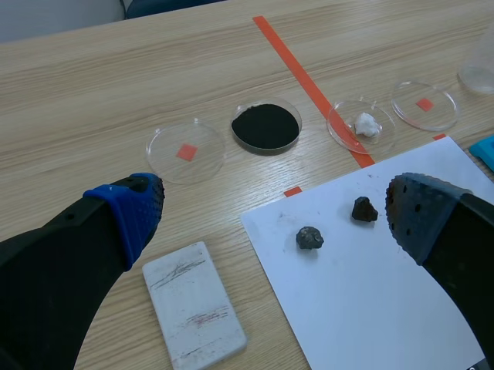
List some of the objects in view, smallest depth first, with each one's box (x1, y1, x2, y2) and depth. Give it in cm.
1. blue object: [83, 173, 164, 271], 9.6 cm
2. white paper sheet: [242, 138, 494, 370], 28.2 cm
3. dark rock: [296, 227, 324, 250], 29.3 cm
4. dark rock: [351, 197, 378, 222], 31.3 cm
5. petri dish: [146, 118, 225, 184], 35.9 cm
6. white cotton ball: [354, 113, 381, 137], 37.6 cm
7. black powder: [232, 104, 299, 150], 38.0 cm
8. petri dish: [231, 98, 302, 155], 38.1 cm
9. petri dish: [327, 99, 396, 155], 39.7 cm
10. petri dish: [391, 80, 459, 131], 41.9 cm

